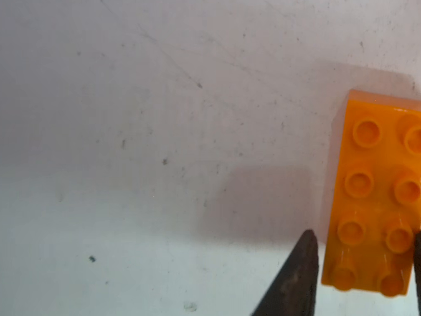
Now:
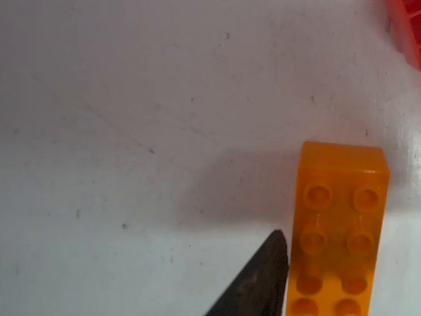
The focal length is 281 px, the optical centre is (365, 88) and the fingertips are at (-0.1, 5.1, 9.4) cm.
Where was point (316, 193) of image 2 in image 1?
[365, 129]
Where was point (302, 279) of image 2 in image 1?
[344, 227]
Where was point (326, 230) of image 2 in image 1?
[373, 172]
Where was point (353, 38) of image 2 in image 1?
out of view
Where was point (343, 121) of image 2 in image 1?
[391, 70]
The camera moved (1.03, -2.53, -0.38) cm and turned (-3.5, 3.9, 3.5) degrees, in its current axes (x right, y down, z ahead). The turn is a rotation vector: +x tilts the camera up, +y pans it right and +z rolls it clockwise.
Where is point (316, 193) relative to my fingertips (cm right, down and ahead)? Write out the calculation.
In image 1: (365, 129)
Lens distortion: small
Corrected for the turn = (365, 129) rotated by (3.5, -3.9, -3.5) degrees = (348, 112)
Parallax in y = 112 - 193 = -81 px
Pixels from centre = 112 - 88 = 24 px
Depth = (focal length * move down - pixels from centre * move ahead) / parallax = (281 * (-2.53) - 24 * (-0.38)) / (-81) = (-710.93 - (-9.12)) / (-81) = -701.81 / (-81) = 8.7 cm
Right of the camera ≈ -1.5 cm
Down from the camera ≈ 3.0 cm
From the fingertips = (right, down, depth) - fingertips = (-1.5, 3.0, 8.7) - (-0.1, 5.1, 9.4) = (-1.4, -2.1, -0.7) cm
Is that point where the fingertips would close? no
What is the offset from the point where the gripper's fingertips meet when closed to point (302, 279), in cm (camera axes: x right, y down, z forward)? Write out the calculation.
In image 1: (344, 227)
Lens distortion: small
Corrected for the turn = (344, 227) rotated by (3.5, -3.9, -3.5) degrees = (333, 209)
Parallax in y = 209 - 279 = -70 px
Pixels from centre = 209 - 88 = 121 px
Depth = (focal length * move down - pixels from centre * move ahead) / parallax = (281 * (-2.53) - 121 * (-0.38)) / (-70) = (-710.93 - (-45.98)) / (-70) = -664.95 / (-70) = 9.5 cm
Right of the camera ≈ -2.1 cm
Down from the camera ≈ 6.0 cm
From the fingertips = (right, down, depth) - fingertips = (-2.1, 6.0, 9.5) - (-0.1, 5.1, 9.4) = (-2.0, 0.9, 0.1) cm
Is that point where the fingertips would close? maybe
